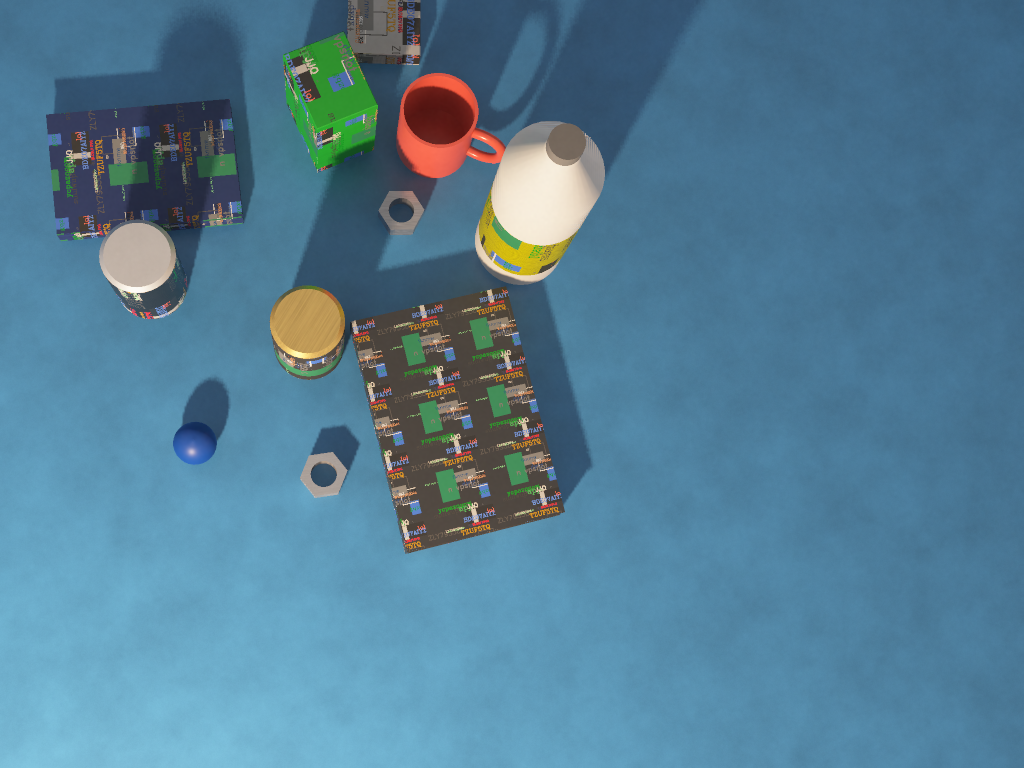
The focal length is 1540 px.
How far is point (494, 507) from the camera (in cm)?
143.4
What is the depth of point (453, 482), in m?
1.43
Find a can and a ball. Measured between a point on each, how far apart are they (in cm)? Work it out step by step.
Can: pixel (308, 332), depth: about 135.2 cm
Ball: pixel (195, 443), depth: about 140.7 cm
Difference across the image: about 14.9 cm
Depth difference = 140.7 - 135.2 = 5.5 cm
Distance = sqrt(difference across the image^2 + depth difference^2) = sqrt(14.9^2 + 5.5^2) = 15.9 cm
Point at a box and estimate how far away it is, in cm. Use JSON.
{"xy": [330, 101], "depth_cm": 137.9}
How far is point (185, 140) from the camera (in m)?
1.47
